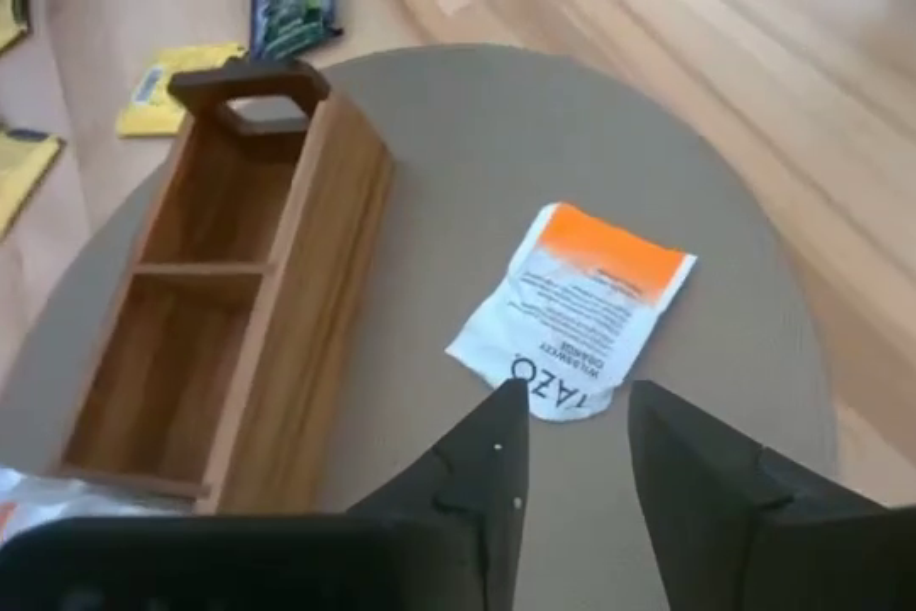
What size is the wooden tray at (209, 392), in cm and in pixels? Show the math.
Real size ≈ 16.2 cm
Edge pixels: (182, 496), (301, 64)
Size in the image = √((301 − 182)² + (496 − 64)²) = 448 px
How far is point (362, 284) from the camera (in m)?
0.24
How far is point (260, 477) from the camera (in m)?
0.19
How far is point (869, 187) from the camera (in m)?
0.20
